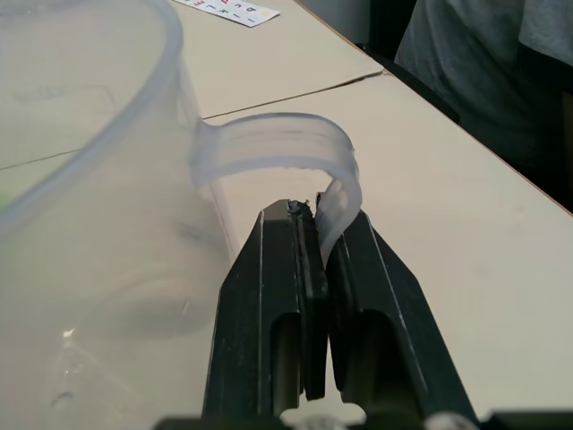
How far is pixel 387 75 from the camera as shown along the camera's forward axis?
324 millimetres

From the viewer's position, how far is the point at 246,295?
6.1cm

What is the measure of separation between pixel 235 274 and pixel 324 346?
0.068ft

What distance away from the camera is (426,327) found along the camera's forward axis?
0.06 metres

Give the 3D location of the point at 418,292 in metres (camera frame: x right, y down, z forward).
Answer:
(0.023, 0.014, 0.062)

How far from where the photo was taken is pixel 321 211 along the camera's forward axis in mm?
73

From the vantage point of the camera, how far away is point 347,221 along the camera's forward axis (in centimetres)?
7.0

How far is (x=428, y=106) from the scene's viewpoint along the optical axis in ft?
0.92

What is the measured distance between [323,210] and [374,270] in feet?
0.06

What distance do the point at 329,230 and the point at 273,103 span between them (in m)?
0.21

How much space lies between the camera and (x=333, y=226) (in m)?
0.07

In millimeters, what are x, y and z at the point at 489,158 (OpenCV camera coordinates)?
(135, -36, 233)

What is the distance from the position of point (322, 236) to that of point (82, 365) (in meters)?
0.13

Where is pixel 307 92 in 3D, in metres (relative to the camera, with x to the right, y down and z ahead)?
(0.016, -0.093, 0.273)

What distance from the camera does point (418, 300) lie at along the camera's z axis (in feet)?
0.20

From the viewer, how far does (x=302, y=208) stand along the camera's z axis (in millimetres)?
76

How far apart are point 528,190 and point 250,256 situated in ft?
0.69
